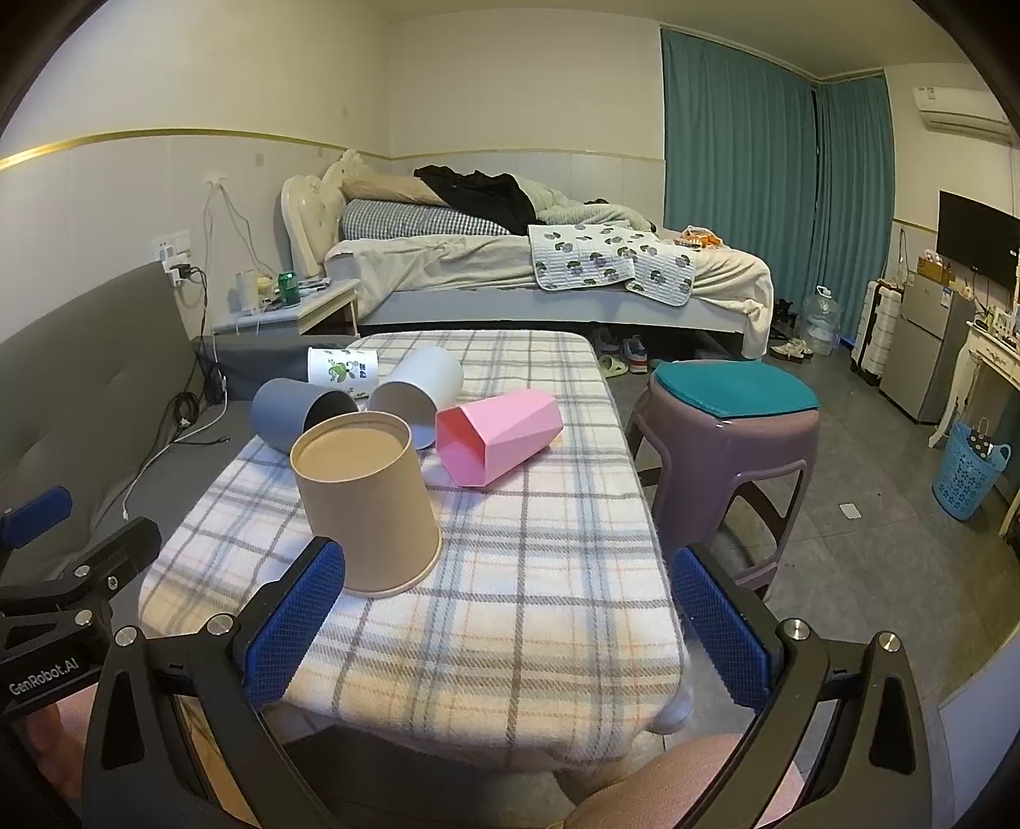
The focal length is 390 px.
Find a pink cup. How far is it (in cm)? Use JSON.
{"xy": [483, 439], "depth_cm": 27.3}
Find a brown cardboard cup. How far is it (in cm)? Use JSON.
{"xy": [356, 464], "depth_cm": 20.4}
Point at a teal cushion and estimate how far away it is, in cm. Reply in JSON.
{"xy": [724, 389], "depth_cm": 55.2}
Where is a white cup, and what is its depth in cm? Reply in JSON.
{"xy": [426, 381], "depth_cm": 33.7}
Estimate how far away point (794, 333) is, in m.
2.37
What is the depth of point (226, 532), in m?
0.25
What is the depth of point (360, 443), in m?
0.22
